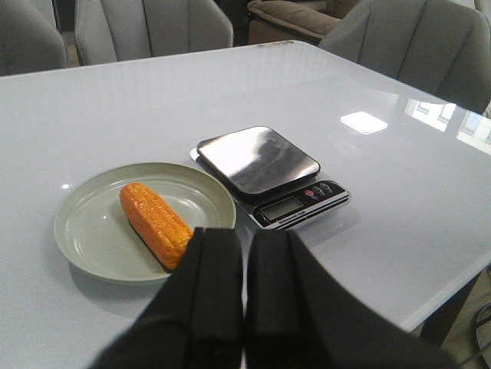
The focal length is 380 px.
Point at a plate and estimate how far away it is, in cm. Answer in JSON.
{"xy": [96, 237], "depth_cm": 41.6}
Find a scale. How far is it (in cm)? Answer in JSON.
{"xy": [275, 182], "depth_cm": 48.4}
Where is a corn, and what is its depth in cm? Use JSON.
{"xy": [163, 230], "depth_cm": 38.5}
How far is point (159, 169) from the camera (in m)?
0.510
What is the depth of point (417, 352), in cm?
6.1
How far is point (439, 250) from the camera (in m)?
0.465
